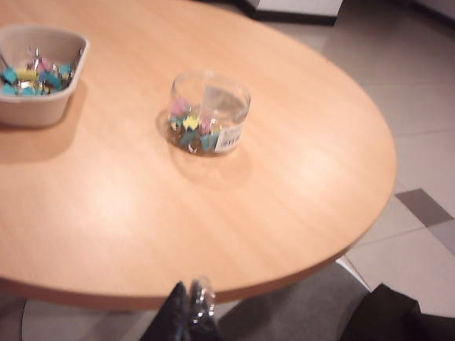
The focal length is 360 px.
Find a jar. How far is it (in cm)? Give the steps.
Pixel: (209, 114)
Edges: (169, 104), (243, 123)
Size in the image = √((243 - 169)² + (123 - 104)²) = 76 px
Real size ≈ 9.2 cm
Distance from the camera = focal length · real size / size in the image = 360 · 9.2 / 76 = 43.6 cm
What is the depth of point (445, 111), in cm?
254.1
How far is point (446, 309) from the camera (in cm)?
122.1
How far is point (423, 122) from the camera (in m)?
2.33
